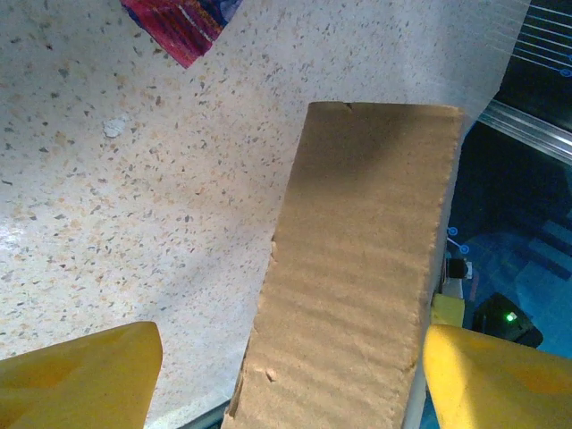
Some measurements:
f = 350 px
Prompt: In this picture, how far from the camera is the spot at pixel <227, 174>? [cm] Leave out the unit.
Response: 19.6

Prompt: Do you think the spot at pixel <424, 63> or the spot at pixel <83, 295> is closer to the camera?
Response: spot at pixel <83, 295>

Prompt: How far would I have to move to get from the spot at pixel <227, 174> to the spot at pixel <85, 286> in a straight line? [cm] Leave out the unit.
Response: 9.0

Prompt: Which has the larger distance to the camera, the spot at pixel <364, 47> or the spot at pixel <138, 172>?
Response: spot at pixel <364, 47>

Prompt: What's farther from the viewpoint: the spot at pixel <85, 286> or the spot at pixel <479, 127>?
Response: spot at pixel <479, 127>

Prompt: how far is the spot at pixel <424, 63> from the spot at pixel <479, 127> in real life
[cm] Leave out the unit.
Response: 52.8

Prompt: Length of the straight line joining the spot at pixel <138, 172> and the spot at pixel <364, 47>? [cm] Leave out the unit.
Response: 16.4

